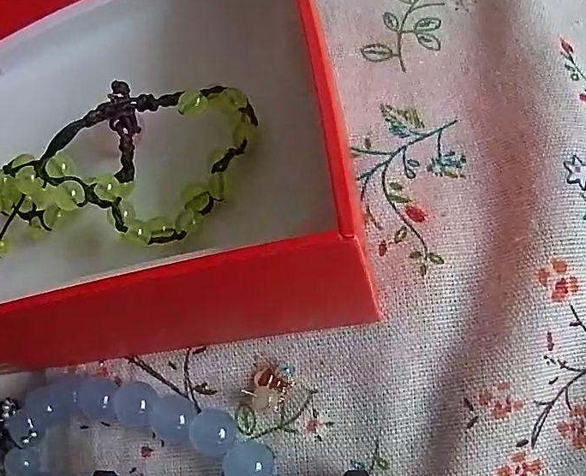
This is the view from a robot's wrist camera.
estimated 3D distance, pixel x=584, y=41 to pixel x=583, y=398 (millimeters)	108
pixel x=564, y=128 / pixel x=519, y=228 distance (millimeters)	35
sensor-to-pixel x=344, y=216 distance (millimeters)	72
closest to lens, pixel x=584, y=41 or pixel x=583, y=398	pixel x=583, y=398
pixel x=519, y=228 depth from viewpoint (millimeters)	125
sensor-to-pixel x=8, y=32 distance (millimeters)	128
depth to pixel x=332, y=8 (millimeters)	161
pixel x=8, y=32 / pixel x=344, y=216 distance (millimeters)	118
